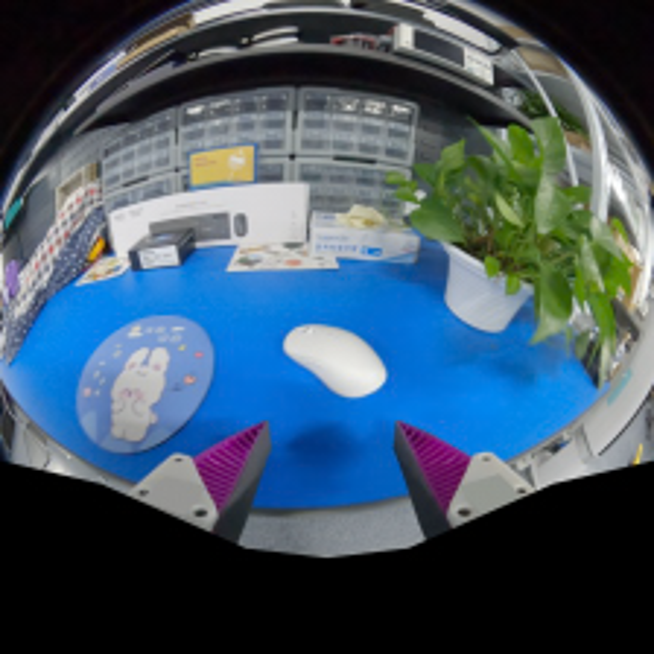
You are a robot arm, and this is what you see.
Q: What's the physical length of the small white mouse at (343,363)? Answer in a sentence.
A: I'd put the small white mouse at (343,363) at 10.8 cm.
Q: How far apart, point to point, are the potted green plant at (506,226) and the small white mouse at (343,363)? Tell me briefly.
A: ~26.8 cm
